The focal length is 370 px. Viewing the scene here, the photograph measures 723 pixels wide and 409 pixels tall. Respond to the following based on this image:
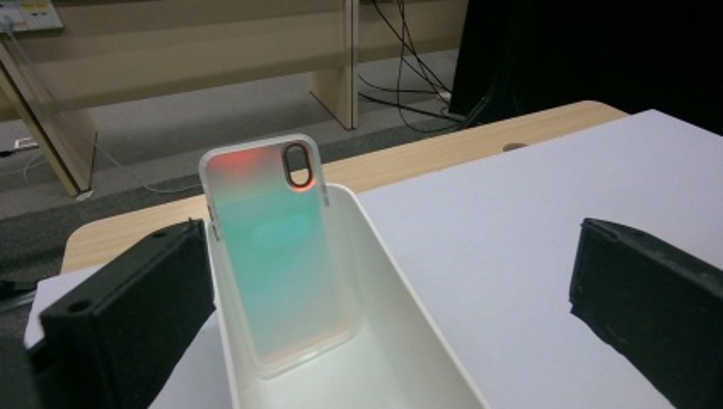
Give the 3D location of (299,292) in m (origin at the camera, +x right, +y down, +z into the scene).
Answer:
(-0.045, 0.063, 0.267)

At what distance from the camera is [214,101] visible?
7.098 feet

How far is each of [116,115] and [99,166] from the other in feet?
1.741

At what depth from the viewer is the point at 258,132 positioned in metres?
1.885

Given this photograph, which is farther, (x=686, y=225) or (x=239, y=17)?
(x=239, y=17)

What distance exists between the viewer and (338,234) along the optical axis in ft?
0.878

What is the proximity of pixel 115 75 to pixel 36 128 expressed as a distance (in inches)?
12.40

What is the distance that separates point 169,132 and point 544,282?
1969 millimetres

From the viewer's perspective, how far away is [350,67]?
1.713m

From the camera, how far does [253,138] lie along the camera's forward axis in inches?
72.04

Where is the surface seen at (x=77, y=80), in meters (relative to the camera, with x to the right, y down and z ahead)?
(-0.974, -0.427, 1.260)

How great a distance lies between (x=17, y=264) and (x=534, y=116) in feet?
5.059

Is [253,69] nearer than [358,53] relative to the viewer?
Yes

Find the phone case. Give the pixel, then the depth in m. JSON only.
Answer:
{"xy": [278, 256], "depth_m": 0.253}

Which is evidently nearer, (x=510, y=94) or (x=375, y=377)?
(x=375, y=377)

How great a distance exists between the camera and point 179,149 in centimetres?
174.5

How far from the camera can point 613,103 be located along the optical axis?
1.144 m

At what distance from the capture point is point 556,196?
41.0 cm
